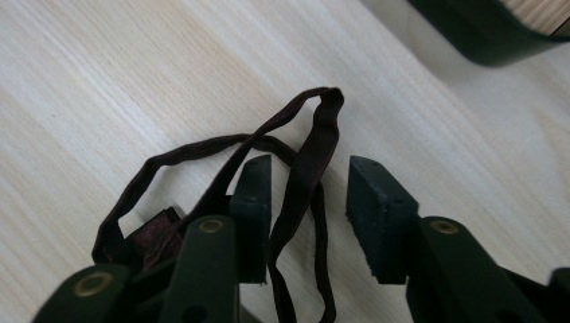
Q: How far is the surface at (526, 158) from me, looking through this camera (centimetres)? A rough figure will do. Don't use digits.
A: twelve centimetres
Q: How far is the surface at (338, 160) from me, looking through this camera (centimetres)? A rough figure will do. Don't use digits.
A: twelve centimetres
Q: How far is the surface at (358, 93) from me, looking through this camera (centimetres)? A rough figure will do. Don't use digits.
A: twelve centimetres
